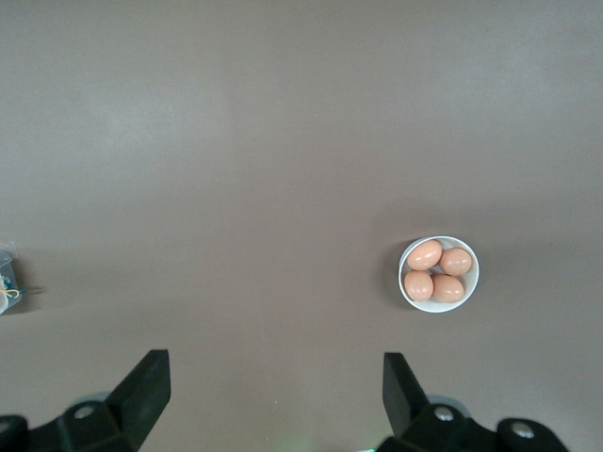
- narrower than 0.2 m, the white bowl at [469, 278]? Answer yes or no.
- Yes.
- Tell me how wide the egg at [426, 254] is. Answer in meters.
- About 0.038 m.
- Whats the length of the egg at [426, 254]
Answer in meters.
- About 0.053 m.
